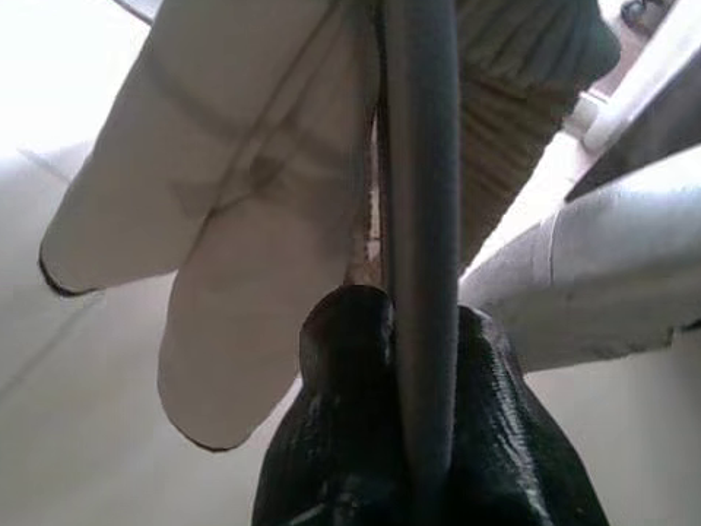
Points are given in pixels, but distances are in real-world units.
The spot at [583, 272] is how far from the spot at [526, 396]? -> 29.9 cm.
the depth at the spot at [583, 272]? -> 34.6 cm.
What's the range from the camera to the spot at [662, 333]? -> 33.3 cm.
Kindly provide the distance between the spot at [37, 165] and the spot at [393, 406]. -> 102.3 cm.
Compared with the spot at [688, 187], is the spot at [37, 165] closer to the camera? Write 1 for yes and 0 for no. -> 0
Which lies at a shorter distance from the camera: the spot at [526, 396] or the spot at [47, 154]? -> The spot at [526, 396].
